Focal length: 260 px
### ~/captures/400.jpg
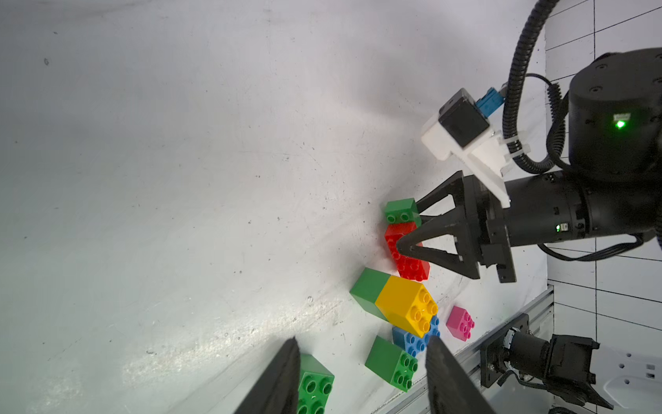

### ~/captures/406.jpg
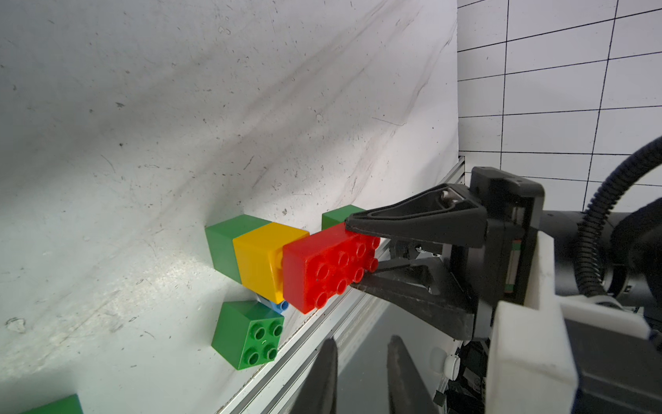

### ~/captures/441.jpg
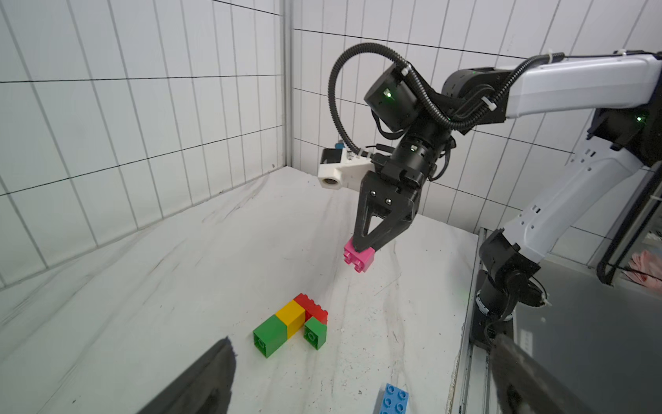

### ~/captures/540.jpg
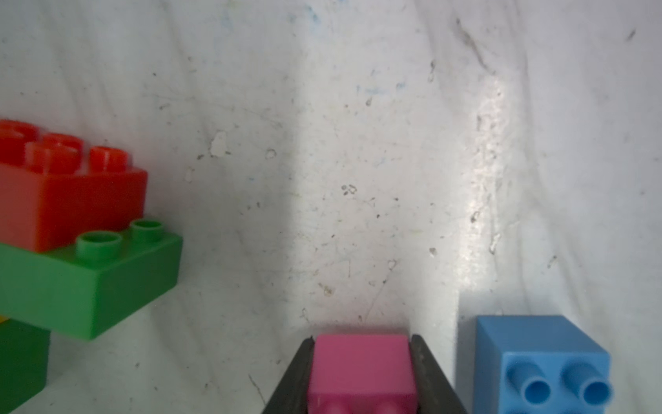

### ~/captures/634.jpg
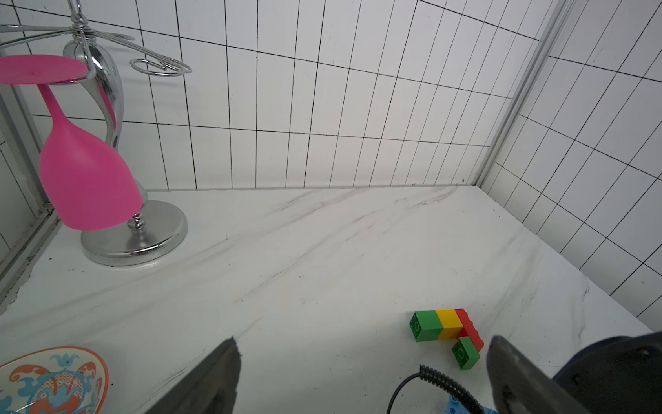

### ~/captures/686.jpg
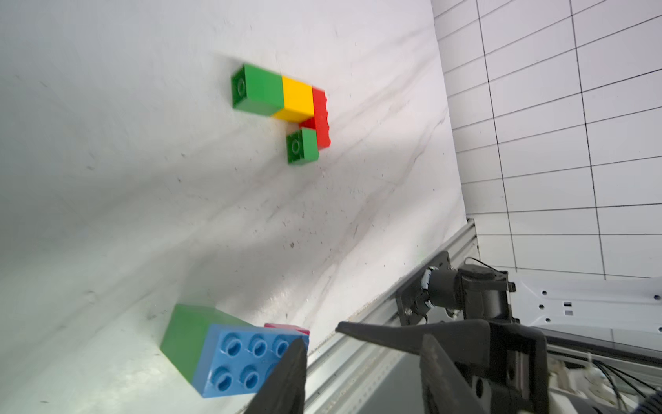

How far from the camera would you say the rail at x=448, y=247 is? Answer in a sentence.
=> Relative to the camera, the rail at x=448, y=247 sits at a depth of 0.581 metres.
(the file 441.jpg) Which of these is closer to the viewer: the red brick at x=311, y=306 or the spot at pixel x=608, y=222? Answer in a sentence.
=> Between the spot at pixel x=608, y=222 and the red brick at x=311, y=306, the nearer to the camera turns out to be the red brick at x=311, y=306.
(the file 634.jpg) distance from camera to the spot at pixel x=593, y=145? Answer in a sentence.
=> As far as I can tell, the spot at pixel x=593, y=145 is 0.611 metres from the camera.
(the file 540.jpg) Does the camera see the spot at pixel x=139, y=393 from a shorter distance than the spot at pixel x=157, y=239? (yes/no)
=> no
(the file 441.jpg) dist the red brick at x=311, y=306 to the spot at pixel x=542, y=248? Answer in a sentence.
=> The distance separating the red brick at x=311, y=306 and the spot at pixel x=542, y=248 is roughly 0.379 metres.
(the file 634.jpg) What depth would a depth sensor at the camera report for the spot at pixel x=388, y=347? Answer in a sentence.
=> Seen from the camera, the spot at pixel x=388, y=347 lies at a depth of 0.408 metres.
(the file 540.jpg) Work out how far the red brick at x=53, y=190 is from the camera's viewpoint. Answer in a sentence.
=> The estimated depth of the red brick at x=53, y=190 from the camera is 0.070 metres.
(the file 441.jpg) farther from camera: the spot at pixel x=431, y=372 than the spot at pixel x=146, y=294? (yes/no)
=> no
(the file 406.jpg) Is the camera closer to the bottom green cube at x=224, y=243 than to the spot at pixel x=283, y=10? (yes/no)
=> yes
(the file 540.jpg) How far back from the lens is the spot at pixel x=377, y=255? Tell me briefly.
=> The spot at pixel x=377, y=255 sits 0.090 metres from the camera.
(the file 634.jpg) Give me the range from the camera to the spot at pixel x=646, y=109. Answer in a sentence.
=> In camera coordinates, the spot at pixel x=646, y=109 has a depth of 0.520 metres.
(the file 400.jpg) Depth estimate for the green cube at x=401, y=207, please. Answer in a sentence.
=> The z-distance from the camera to the green cube at x=401, y=207 is 0.281 metres.
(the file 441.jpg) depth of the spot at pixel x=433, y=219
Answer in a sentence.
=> Measured from the camera, the spot at pixel x=433, y=219 is 0.766 metres away.
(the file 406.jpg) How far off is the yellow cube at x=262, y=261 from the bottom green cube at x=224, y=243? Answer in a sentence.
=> The bottom green cube at x=224, y=243 and the yellow cube at x=262, y=261 are 0.043 metres apart.
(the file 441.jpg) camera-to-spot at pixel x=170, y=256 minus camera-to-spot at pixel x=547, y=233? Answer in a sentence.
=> Along the optical axis, the spot at pixel x=170, y=256 is offset behind the spot at pixel x=547, y=233 by 0.175 metres.
